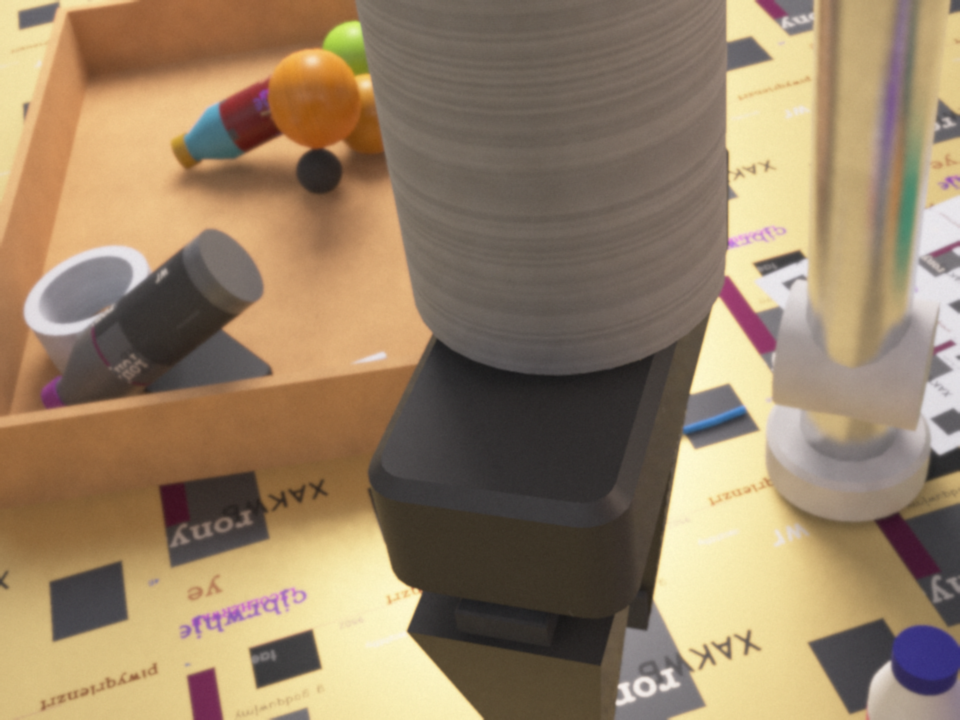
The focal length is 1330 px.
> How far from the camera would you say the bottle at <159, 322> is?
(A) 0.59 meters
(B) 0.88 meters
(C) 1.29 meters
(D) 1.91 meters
(B) 0.88 meters
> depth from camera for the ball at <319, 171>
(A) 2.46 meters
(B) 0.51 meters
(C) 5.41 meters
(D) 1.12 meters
(D) 1.12 meters
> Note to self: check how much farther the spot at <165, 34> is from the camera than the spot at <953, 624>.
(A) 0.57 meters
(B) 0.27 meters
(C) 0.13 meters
(A) 0.57 meters
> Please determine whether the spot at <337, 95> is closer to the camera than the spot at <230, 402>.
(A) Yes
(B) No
(B) No
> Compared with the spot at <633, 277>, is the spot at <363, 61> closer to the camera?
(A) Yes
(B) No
(B) No
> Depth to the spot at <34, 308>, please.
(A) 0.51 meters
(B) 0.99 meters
(B) 0.99 meters
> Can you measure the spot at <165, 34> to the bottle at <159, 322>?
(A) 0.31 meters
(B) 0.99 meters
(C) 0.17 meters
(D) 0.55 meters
(D) 0.55 meters
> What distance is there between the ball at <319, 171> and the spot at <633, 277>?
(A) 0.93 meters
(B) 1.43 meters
(A) 0.93 meters
